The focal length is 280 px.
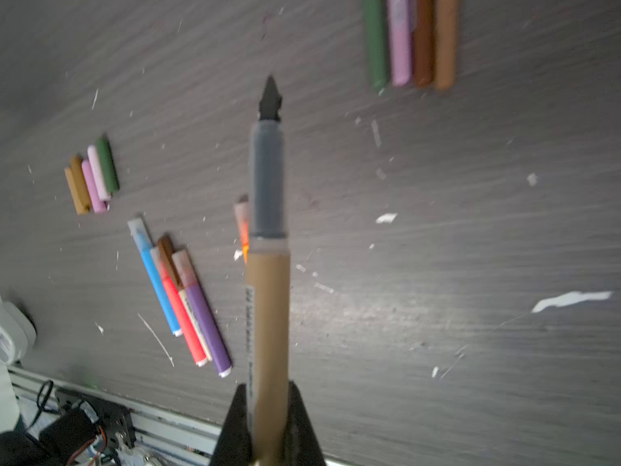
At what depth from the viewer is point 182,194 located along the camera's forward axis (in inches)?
10.52

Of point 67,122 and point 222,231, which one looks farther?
point 67,122

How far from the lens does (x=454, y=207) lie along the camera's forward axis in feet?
0.655

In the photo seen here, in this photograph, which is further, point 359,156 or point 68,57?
point 68,57

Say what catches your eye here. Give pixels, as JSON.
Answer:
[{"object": "tan pen", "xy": [268, 298]}]

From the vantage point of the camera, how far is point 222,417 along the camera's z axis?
11.94 inches

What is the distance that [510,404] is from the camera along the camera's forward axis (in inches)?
8.27

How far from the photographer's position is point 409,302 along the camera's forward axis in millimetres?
219

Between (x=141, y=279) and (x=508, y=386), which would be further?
(x=141, y=279)

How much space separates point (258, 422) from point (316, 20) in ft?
0.763

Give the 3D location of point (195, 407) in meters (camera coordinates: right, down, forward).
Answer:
(-0.143, 0.203, 0.317)

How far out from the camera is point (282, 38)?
0.213m

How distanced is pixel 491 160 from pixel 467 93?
0.136 ft

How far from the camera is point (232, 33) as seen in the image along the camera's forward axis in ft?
0.733

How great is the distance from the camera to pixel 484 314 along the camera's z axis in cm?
20.5

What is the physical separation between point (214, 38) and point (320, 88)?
0.106 m

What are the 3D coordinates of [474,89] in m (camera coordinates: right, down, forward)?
(0.096, -0.080, 0.186)

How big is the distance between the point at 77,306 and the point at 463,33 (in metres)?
0.528
